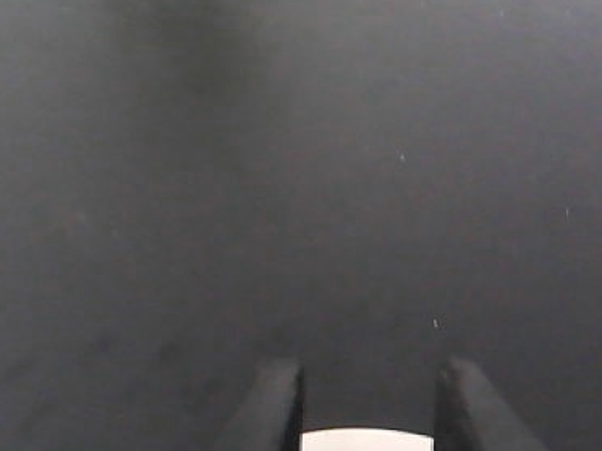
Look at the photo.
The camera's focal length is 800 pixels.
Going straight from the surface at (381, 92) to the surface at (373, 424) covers 334 mm.
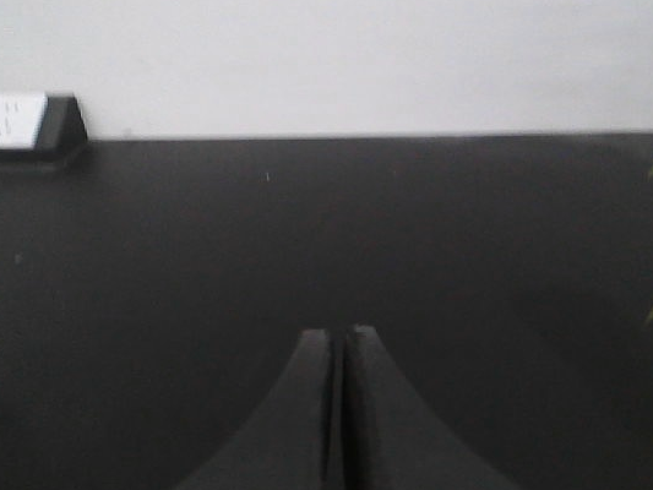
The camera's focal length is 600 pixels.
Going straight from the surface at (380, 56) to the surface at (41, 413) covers 577 mm.
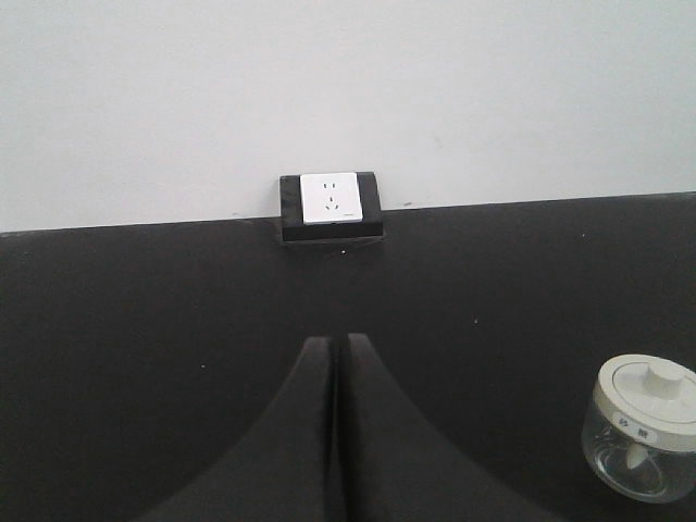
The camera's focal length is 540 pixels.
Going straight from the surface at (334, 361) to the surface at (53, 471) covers 422 mm.
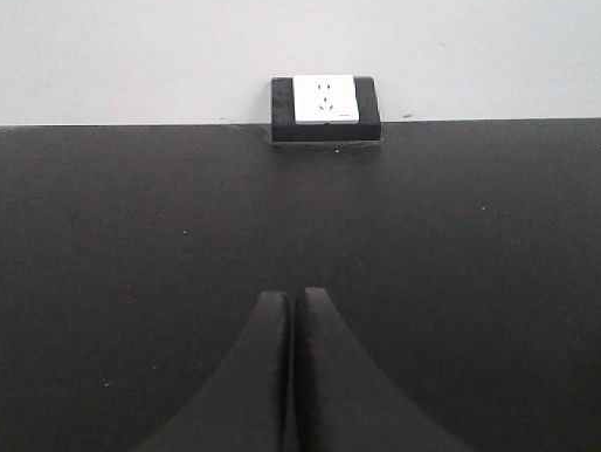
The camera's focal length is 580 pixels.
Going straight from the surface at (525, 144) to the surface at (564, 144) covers 50 mm.
